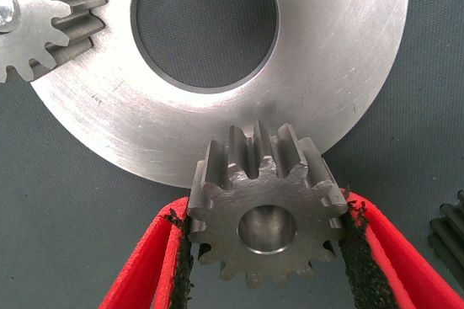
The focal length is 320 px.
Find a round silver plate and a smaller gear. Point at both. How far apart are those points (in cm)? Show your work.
Round silver plate: at (342, 7), depth ≈ 10.8 cm
Smaller gear: at (267, 200), depth ≈ 7.8 cm
Offset in the image plane ≈ 6.3 cm
Depth offset = 10.8 - 7.8 = 3.0 cm
Straight-line distance = sqrt(offset in the image plane^2 + depth offset^2) = sqrt(6.3^2 + 3.0^2) = 7.0 cm
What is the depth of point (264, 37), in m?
0.117
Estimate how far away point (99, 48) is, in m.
0.113
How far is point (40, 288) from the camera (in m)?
0.175
